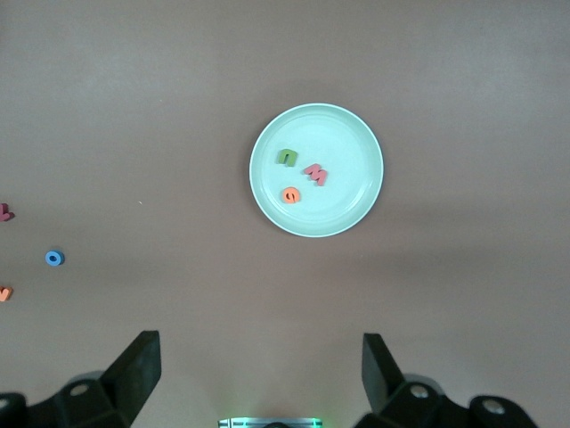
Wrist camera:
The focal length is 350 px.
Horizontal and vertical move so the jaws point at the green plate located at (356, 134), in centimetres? Right 12 centimetres, up 14 centimetres
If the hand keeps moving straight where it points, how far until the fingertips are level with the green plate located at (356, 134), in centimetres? 36 centimetres
